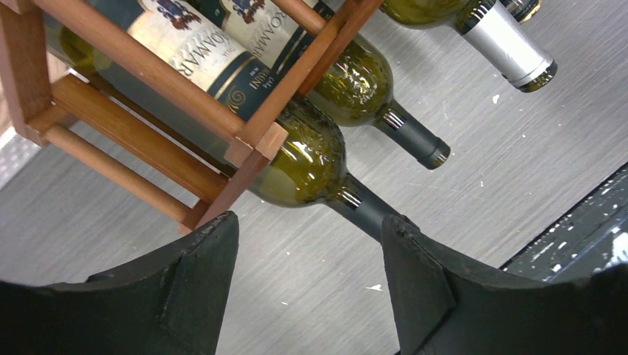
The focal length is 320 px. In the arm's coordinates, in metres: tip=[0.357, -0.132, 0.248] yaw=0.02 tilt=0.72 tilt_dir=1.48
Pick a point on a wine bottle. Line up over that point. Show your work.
Wine bottle: at (307, 158)
Spot straight below the gripper: (301, 194)
Error right in the picture ≈ 0.004 m
Error up in the picture ≈ 0.023 m
Picture right, in the arm's axes = (cos(yaw), sin(yaw)) = (cos(0.02), sin(0.02)) = (1.000, 0.020)
Picture up, in the arm's axes = (-sin(yaw), cos(yaw)) = (-0.020, 1.000)
Move = error right × picture right + error up × picture up = 0.004 × (1.000, 0.020) + 0.023 × (-0.020, 1.000) = (0.004, 0.023) m
Goal = tip + move = (0.357, -0.132) + (0.004, 0.023) = (0.361, -0.109) m
Distance to move = √(0.004² + 0.023²) = 0.023 m
Lined up already (within 0.02 m)? 0.023 ≥ 0.02, so no
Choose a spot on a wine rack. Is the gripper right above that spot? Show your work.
Wine rack: at (141, 70)
Spot straight below the gripper: (301, 194)
Error right in the picture ≈ -0.068 m
Error up in the picture ≈ 0.064 m
Picture right, in the arm's axes = (cos(yaw), sin(yaw)) = (cos(0.02), sin(0.02)) = (1.000, 0.020)
Picture up, in the arm's axes = (-sin(yaw), cos(yaw)) = (-0.020, 1.000)
Move = error right × picture right + error up × picture up = -0.068 × (1.000, 0.020) + 0.064 × (-0.020, 1.000) = (-0.069, 0.063) m
Goal = tip + move = (0.357, -0.132) + (-0.069, 0.063) = (0.288, -0.069) m
Distance to move = √((-0.069)² + 0.063²) = 0.093 m
Lined up (within 0.02 m)? 0.093 ≥ 0.02, so no
